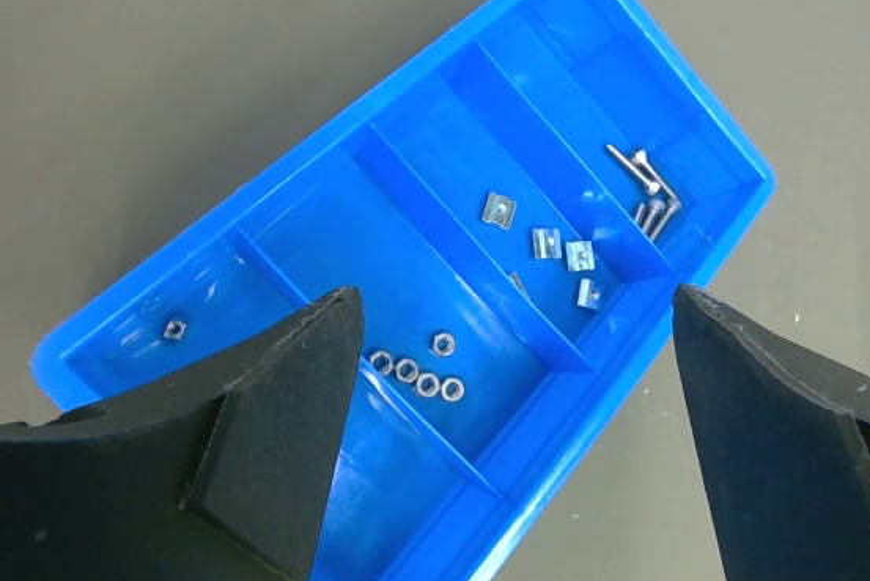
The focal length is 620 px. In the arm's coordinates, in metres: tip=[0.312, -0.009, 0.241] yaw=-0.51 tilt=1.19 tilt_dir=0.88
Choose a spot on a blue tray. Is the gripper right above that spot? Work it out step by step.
Blue tray: pixel (560, 70)
Going straight down, the gripper lands at: (359, 356)
Gap right in the image ≈ 0.123 m
Gap up in the image ≈ 0.200 m
Image right, in the arm's axes = (cos(yaw), sin(yaw)) = (cos(-0.51), sin(-0.51)) = (0.873, -0.488)
Image up, in the arm's axes = (-sin(yaw), cos(yaw)) = (0.488, 0.873)
Move = gap right * image right + gap up * image up = 0.123 * (0.873, -0.488) + 0.200 * (0.488, 0.873) = (0.205, 0.115) m
New position = tip + move = (0.312, -0.009) + (0.205, 0.115) = (0.517, 0.106) m
Length of the move = sqrt(0.205^2 + 0.115^2) = 0.235 m
Lined up (within 0.02 m)? 0.235 >= 0.02, so no
